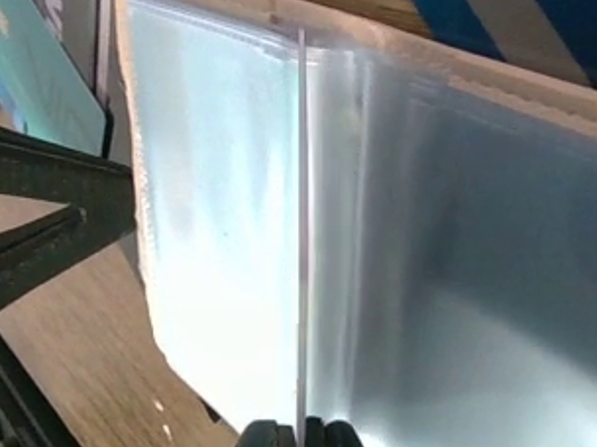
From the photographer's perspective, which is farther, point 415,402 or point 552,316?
point 415,402

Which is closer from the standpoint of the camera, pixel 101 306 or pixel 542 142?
pixel 542 142

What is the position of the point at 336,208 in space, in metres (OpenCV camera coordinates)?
(0.006, -0.002, 0.125)

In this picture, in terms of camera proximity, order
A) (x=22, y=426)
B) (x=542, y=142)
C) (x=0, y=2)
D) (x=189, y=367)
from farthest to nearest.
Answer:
(x=22, y=426)
(x=0, y=2)
(x=189, y=367)
(x=542, y=142)

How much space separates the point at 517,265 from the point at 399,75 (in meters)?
0.03

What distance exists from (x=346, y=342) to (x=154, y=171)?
0.06 metres

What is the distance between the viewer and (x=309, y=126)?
4.77 inches

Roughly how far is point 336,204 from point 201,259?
0.05 meters

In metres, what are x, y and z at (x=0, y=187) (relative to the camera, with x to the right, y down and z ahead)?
(-0.071, -0.009, 0.181)

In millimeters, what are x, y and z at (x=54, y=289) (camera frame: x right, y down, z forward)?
(-103, 28, 321)

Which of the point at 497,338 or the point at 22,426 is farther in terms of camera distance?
the point at 22,426

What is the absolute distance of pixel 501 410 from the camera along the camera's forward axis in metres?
0.11

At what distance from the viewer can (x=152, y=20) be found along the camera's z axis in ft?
0.48

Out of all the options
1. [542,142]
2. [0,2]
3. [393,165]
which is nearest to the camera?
[542,142]

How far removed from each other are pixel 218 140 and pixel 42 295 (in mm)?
228

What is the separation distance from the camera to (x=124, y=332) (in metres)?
0.26

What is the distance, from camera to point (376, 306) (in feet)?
0.41

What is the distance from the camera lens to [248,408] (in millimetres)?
164

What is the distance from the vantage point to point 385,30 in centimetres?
11.5

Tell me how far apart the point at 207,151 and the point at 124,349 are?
0.14m

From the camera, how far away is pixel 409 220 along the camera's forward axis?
0.11m

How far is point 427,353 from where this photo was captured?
4.60 inches

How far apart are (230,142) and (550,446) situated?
7.3cm
